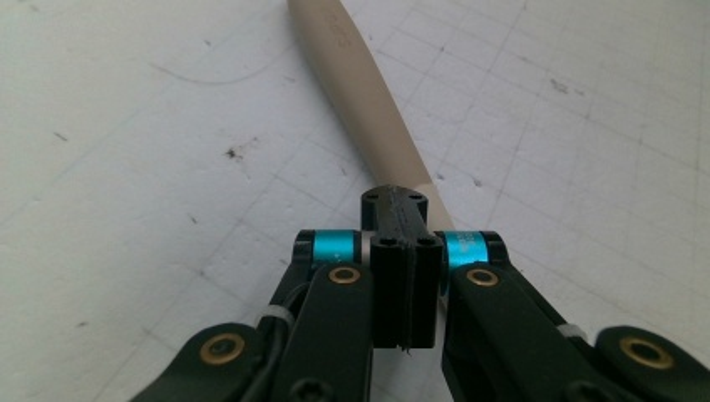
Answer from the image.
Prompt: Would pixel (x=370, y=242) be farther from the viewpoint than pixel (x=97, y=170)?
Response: No

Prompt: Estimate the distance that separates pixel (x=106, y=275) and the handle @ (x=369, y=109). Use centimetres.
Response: About 9.1 cm apart.

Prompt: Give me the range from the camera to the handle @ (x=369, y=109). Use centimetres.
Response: The handle @ (x=369, y=109) sits about 11.4 cm away.

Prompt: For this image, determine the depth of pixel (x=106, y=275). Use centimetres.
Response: It's about 10.3 cm away.

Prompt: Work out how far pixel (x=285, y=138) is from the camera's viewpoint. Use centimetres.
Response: Looks like 13.3 cm.

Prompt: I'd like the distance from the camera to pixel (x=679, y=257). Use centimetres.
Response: It's about 13.0 cm away.

